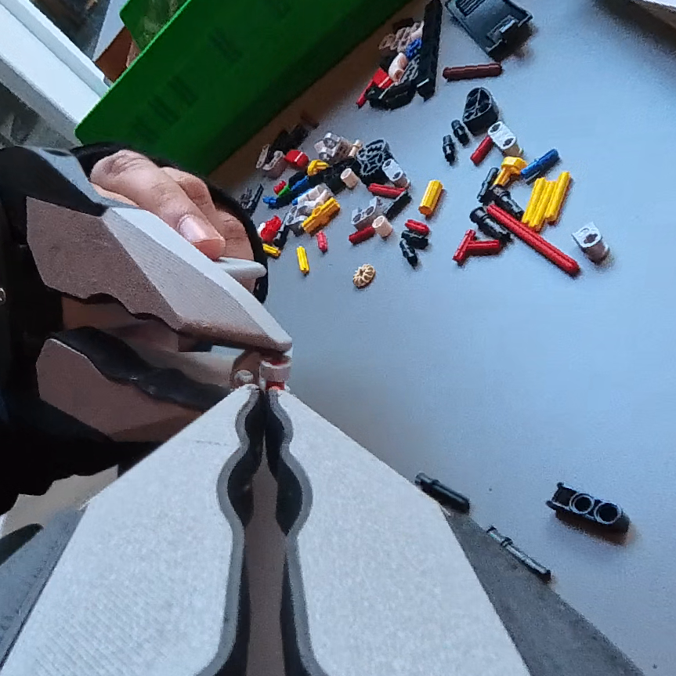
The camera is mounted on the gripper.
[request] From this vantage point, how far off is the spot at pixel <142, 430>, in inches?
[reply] 7.0in, roughly.
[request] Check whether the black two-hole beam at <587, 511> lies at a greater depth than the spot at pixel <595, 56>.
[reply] Nope.
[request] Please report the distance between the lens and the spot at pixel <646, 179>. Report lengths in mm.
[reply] About 265mm.
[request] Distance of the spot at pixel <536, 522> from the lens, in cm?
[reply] I'd say 20.5cm.
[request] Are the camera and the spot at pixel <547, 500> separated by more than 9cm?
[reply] Yep.
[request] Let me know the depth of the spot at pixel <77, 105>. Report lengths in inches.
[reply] It's roughly 179.5in from the lens.
